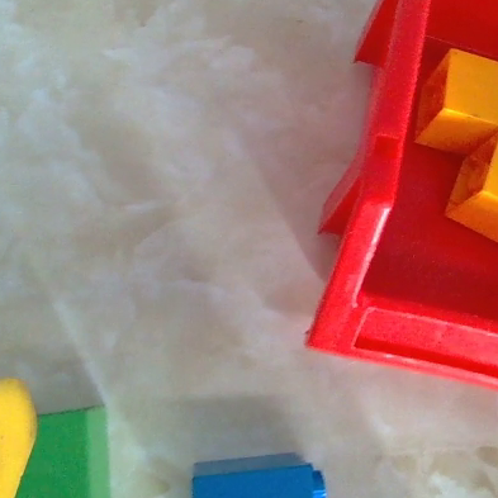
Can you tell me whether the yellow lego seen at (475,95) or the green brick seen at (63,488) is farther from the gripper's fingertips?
The yellow lego.
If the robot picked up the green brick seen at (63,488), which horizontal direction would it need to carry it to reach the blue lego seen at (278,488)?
Right.
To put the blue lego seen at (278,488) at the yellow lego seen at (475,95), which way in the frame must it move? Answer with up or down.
Up.
